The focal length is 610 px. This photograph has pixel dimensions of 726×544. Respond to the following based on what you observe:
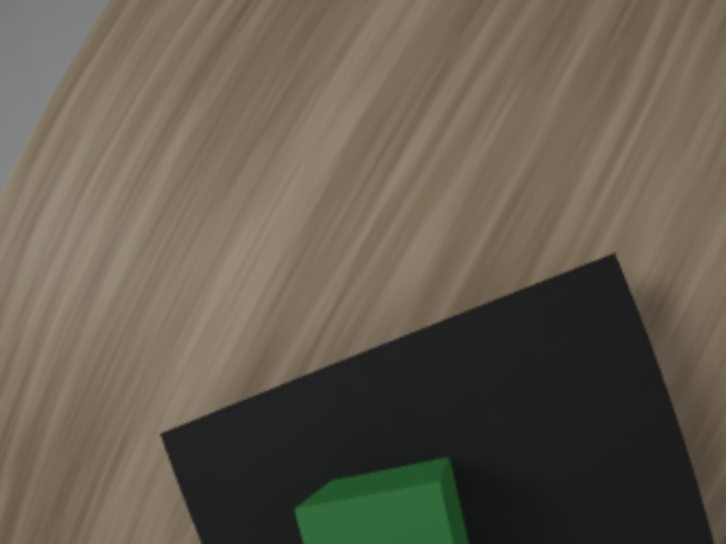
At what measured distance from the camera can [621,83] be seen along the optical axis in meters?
0.181

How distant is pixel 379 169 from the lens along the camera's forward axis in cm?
19.3

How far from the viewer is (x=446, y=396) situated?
0.150 meters

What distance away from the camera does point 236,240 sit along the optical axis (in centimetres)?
20.0

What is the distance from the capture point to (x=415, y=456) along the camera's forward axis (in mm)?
149

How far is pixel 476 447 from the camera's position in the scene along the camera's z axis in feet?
0.480
